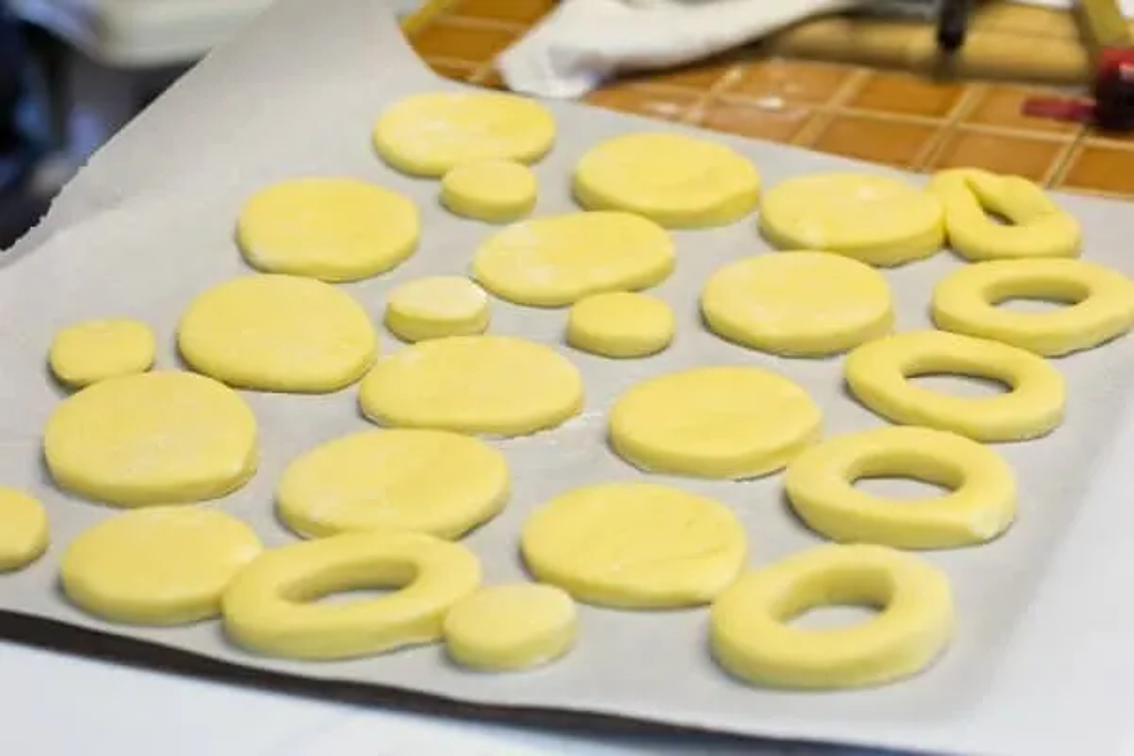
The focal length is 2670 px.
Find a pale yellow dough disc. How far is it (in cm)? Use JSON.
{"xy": [394, 484], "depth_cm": 90.8}
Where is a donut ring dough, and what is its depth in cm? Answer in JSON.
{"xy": [346, 567], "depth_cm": 85.9}
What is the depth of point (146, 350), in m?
0.994
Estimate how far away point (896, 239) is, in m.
1.043
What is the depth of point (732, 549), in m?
0.862
